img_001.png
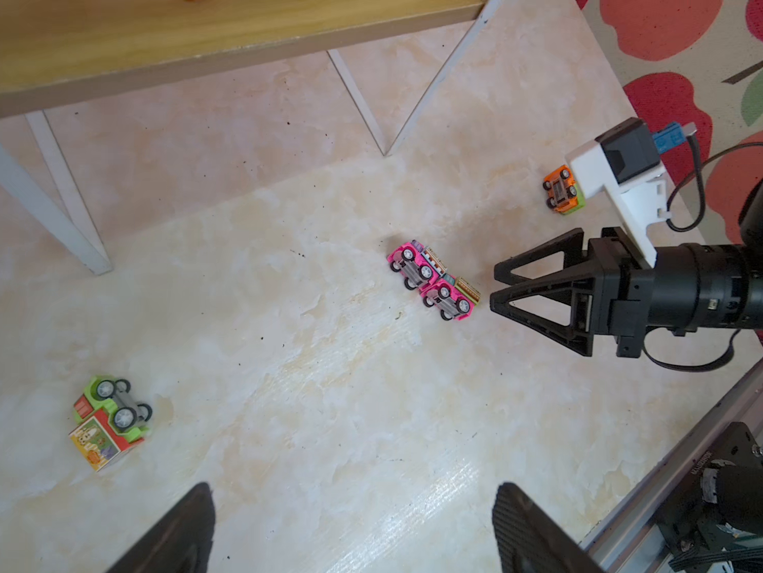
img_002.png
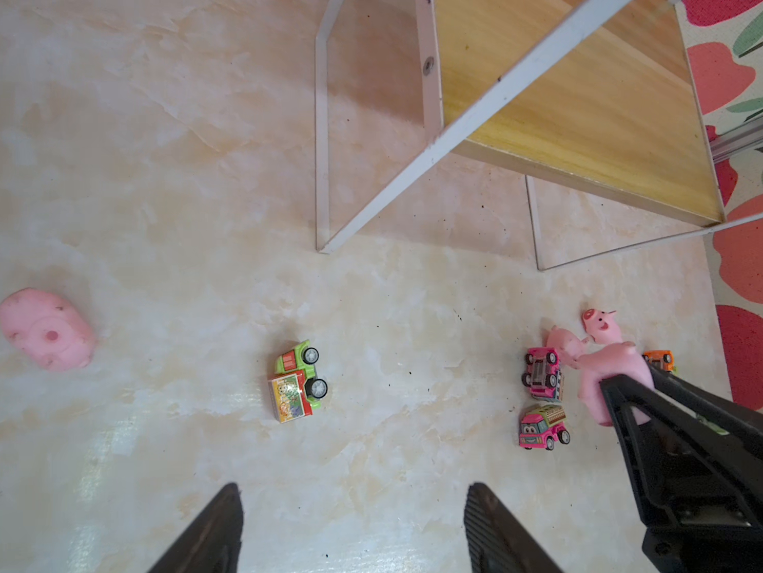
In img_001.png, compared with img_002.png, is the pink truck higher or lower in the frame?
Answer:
higher
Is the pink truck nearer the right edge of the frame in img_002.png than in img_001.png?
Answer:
yes
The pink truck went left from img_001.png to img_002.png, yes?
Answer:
no
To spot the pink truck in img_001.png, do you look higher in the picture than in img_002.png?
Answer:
yes
